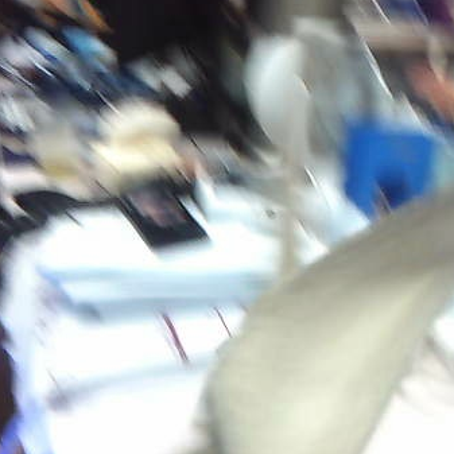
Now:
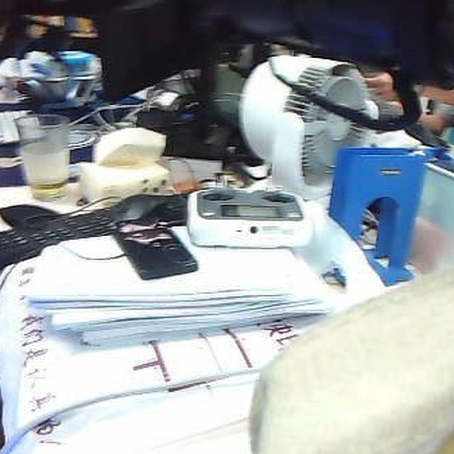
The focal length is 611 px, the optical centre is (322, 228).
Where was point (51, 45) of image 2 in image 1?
[62, 35]
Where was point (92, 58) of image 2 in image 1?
[104, 49]
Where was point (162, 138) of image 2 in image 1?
[175, 125]
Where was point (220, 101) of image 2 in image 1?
[229, 85]
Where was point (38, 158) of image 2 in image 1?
[52, 144]
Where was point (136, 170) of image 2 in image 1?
[150, 156]
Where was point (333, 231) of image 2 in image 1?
[347, 209]
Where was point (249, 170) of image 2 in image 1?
[259, 154]
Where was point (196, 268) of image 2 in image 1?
[206, 243]
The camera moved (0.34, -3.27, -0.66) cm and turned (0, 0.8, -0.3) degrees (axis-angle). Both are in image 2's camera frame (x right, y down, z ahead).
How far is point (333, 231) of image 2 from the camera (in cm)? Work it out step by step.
Match in image 1: (347, 209)
Lens distortion: small
With the camera's turn undone = (347, 209) rotated by (0, -0.8, 0.3) degrees = (339, 209)
Disparity in y = 209 - 231 = -22 px
Pixels from centre = 209 - 228 = -19 px
Depth = (focal length · move down - pixels from centre · move ahead) / disparity = (611 · (-3.27) - (-19) · (-0.66)) / (-22) = (-1997.97 - 12.54) / (-22) = -2010.51 / (-22) = 91.4 cm
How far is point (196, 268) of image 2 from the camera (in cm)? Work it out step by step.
Match in image 1: (206, 243)
Lens distortion: small
With the camera's turn undone = (206, 243) rotated by (0, -0.8, 0.3) degrees = (197, 242)
Disparity in y = 242 - 268 = -26 px
Pixels from centre = 242 - 228 = 14 px
Depth = (focal length · move down - pixels from centre · move ahead) / disparity = (611 · (-3.27) - 14 · (-0.66)) / (-26) = (-1997.97 - (-9.24)) / (-26) = -1988.73 / (-26) = 76.5 cm
